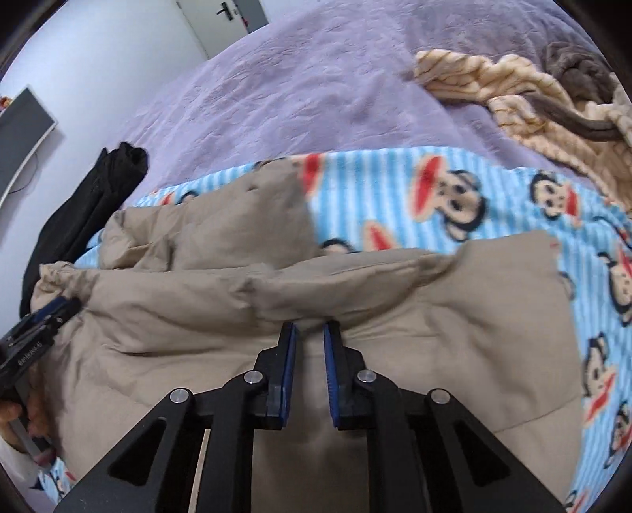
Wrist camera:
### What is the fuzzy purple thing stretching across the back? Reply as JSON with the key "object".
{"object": "plush blanket"}

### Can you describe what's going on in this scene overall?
A pair of black gripper jaws is held over a tan padded garment spread on a light blue striped cloth with cartoon monkeys. Behind it are a purple plush blanket, some cream and brown striped fabric and a black cloth. Another black gripper and part of a hand show at the left edge.

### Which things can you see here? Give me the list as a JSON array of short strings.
["tan padded garment", "light blue striped cloth with cartoon monkeys", "purple plush blanket", "cream and brown striped fabric", "black cloth", "dark flat screen or panel on the wall", "door with a dark handle", "black gripper jaws", "part of a person's hand"]

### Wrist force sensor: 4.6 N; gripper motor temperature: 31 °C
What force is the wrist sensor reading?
The wrist force sensor reads 4.6 N.

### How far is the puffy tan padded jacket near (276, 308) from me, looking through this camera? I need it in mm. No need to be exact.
~118 mm.

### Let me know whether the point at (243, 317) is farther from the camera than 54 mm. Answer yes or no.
Yes.

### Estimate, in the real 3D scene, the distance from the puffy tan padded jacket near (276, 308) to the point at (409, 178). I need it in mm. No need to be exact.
~158 mm.

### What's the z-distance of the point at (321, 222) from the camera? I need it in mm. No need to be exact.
~179 mm.

